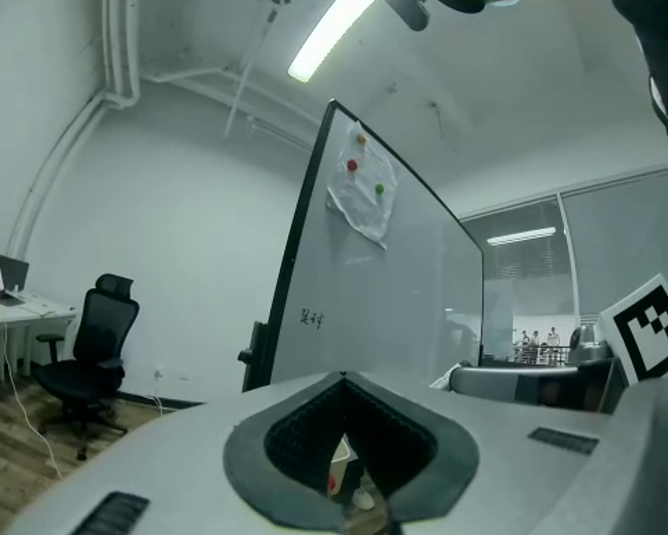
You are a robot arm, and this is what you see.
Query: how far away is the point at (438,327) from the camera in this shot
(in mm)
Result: around 667 mm
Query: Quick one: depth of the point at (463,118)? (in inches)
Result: around 78.2 in
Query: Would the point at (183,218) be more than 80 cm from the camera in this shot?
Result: yes
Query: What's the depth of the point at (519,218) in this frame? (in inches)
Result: around 60.7 in
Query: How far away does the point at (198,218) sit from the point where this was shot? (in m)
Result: around 1.905 m
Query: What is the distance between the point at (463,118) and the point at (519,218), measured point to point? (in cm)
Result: around 145.4 cm
